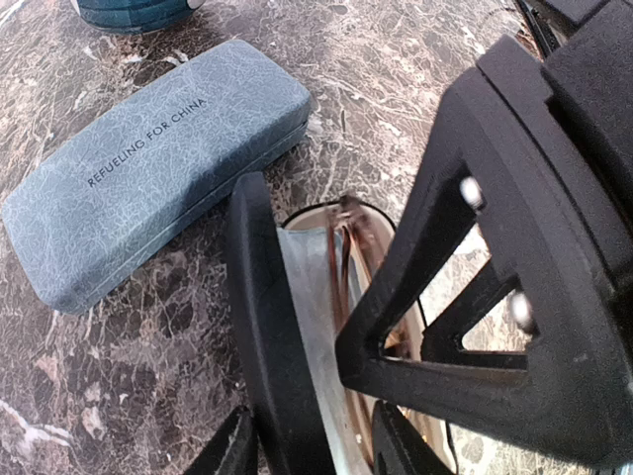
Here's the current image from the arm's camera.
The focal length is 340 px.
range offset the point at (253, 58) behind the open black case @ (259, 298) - 79 millimetres
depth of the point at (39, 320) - 134 millimetres
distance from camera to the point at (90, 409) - 126 millimetres
